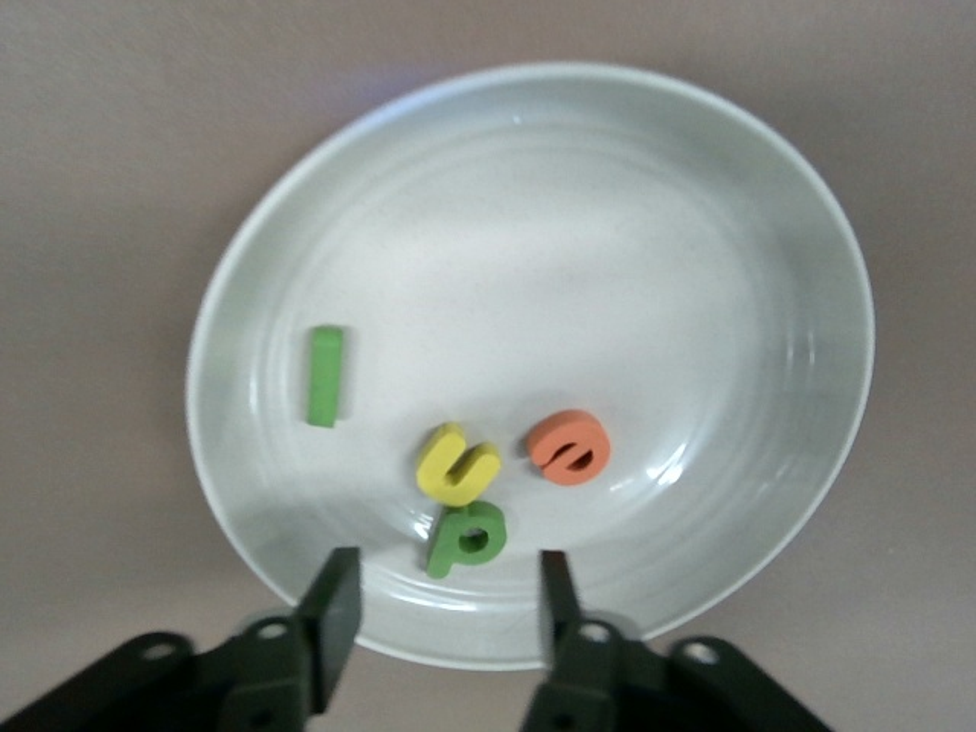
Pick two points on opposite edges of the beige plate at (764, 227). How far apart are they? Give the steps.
Real size ≈ 18.9 cm
Edges: (194, 456), (865, 273)
Apparent size = √((865 - 194)² + (456 - 273)²) = 696 px
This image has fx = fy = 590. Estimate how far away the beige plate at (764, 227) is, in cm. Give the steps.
Distance = focal length · real size / apparent size = 590 · 18.9 / 696 = 16.0 cm
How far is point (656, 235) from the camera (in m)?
0.171
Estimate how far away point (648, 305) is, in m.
0.181
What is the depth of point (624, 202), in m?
0.165
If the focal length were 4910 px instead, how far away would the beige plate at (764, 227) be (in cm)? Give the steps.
Distance = focal length · real size / apparent size = 4910 · 18.9 / 696 = 133.3 cm
